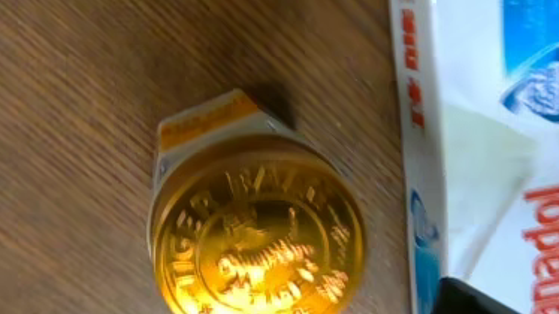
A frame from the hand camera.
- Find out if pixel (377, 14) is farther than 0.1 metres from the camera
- yes
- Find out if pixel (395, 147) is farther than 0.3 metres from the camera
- no
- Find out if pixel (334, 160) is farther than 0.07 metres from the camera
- yes
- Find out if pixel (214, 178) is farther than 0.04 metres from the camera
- yes
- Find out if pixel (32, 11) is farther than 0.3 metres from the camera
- no
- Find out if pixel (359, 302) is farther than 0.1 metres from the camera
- yes
